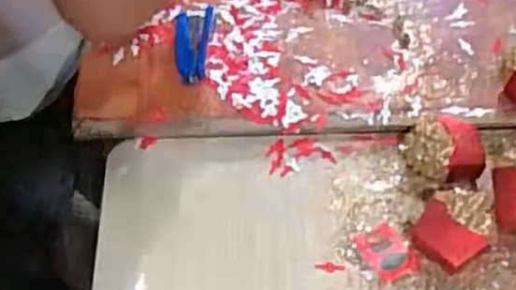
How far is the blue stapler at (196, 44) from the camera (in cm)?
89.6
